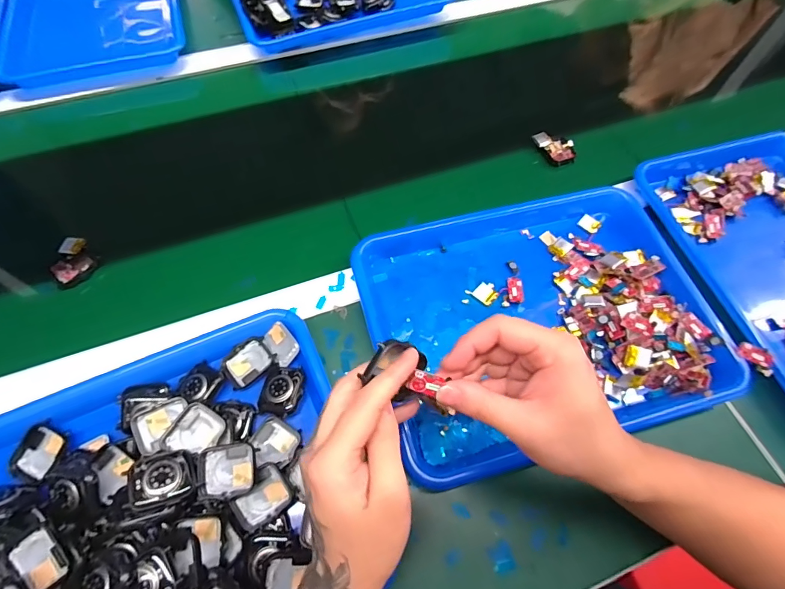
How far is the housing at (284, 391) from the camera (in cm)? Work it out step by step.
Edges: (287, 367), (276, 416)
Physical span: about 4.5 cm
Span in pixels = sqrt((287 - 276)^2 + (416 - 367)^2) = 50 px
Focal length: about 400 px
Distance = focal length * physical span / span in pixels = 400 * 4.5 / 50 = 36.0 cm
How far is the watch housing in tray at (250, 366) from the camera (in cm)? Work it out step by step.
Edges: (227, 377), (267, 349)
Physical span: about 4.7 cm
Span in pixels = sqrt((267 - 227)^2 + (377 - 349)^2) = 49 px
Distance = focal length * physical span / span in pixels = 400 * 4.7 / 49 = 38.4 cm
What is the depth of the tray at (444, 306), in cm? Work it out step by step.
Edges: (403, 462), (745, 360)
Physical span: about 36.1 cm
Span in pixels = sqrt((745 - 403)^2 + (462 - 360)^2) = 357 px
Distance = focal length * physical span / span in pixels = 400 * 36.1 / 357 = 40.4 cm
